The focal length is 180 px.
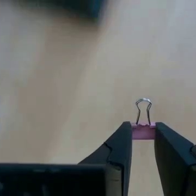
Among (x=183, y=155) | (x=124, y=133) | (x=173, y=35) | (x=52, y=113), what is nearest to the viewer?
(x=183, y=155)

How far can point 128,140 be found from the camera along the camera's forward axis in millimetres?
77

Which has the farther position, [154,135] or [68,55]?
[68,55]

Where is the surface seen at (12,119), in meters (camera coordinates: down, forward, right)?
(0.020, 0.173, -0.077)

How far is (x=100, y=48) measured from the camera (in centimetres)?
15.7

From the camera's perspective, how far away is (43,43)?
0.546 ft

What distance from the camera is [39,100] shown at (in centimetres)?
16.8

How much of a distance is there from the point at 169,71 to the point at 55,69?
0.330 feet

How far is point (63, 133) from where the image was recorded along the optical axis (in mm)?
164

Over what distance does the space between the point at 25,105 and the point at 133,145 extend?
4.05 inches

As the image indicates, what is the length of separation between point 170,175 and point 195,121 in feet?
0.31

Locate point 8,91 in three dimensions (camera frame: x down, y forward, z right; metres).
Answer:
(-0.006, 0.173, -0.079)

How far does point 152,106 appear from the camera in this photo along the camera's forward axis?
0.15 metres

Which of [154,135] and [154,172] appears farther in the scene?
[154,172]

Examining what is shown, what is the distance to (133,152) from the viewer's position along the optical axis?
0.15 metres

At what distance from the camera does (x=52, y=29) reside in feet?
0.54
